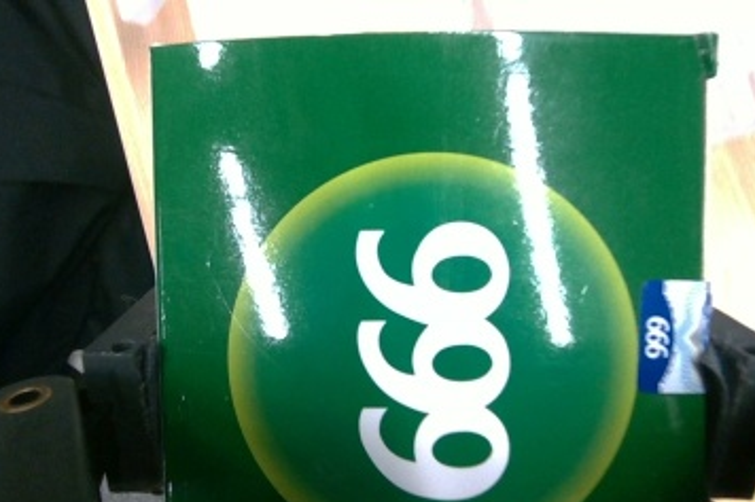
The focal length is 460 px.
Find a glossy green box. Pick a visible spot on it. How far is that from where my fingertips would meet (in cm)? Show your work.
Where the fingertips would meet: at (402, 280), depth ≈ 11.2 cm
Glossy green box: at (431, 187), depth ≈ 6.4 cm
Ahead = object depth - fingertip depth = 6.4 - 11.2 = -4.8 cm
Right of the fingertips ≈ 0.0 cm
Down from the fingertips ≈ -1.6 cm
Distance = sqrt(ahead^2 + right^2 + down^2) = sqrt((-4.8)^2 + 0.0^2 + (-1.6)^2) = 5.1 cm
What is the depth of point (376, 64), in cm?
6.3
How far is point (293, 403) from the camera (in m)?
0.07
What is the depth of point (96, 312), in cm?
33.6
